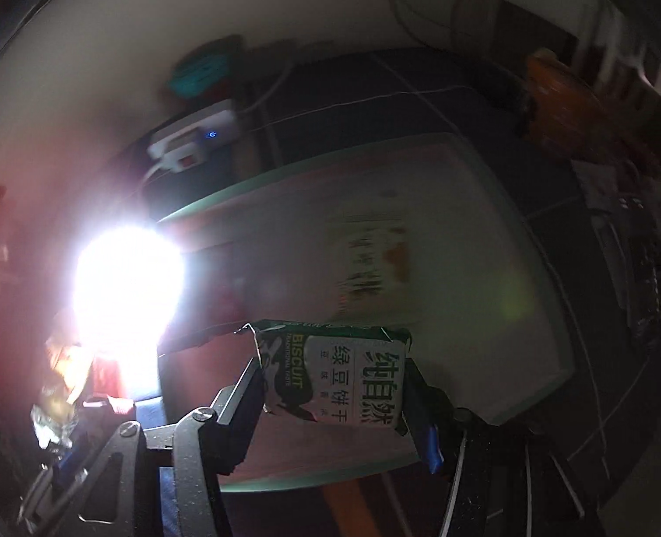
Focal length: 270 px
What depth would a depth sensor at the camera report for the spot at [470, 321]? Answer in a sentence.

The distance between the lens and the spot at [470, 321] is 16.6 centimeters.

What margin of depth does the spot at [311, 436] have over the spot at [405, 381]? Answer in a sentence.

The spot at [311, 436] is farther from the camera than the spot at [405, 381] by 5.3 centimeters.

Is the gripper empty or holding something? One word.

Holding

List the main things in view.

Biscuit packet, black gripper, bright light, power strip, pale mat, another flat packet

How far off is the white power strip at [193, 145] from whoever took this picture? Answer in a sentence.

The white power strip at [193, 145] appears at a camera distance of 25.7 centimeters.

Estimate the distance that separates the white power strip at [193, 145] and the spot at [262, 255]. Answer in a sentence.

Measured in 3D, the distance from the white power strip at [193, 145] to the spot at [262, 255] is 17.1 centimeters.

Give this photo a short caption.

Gripper holding a small snack packet

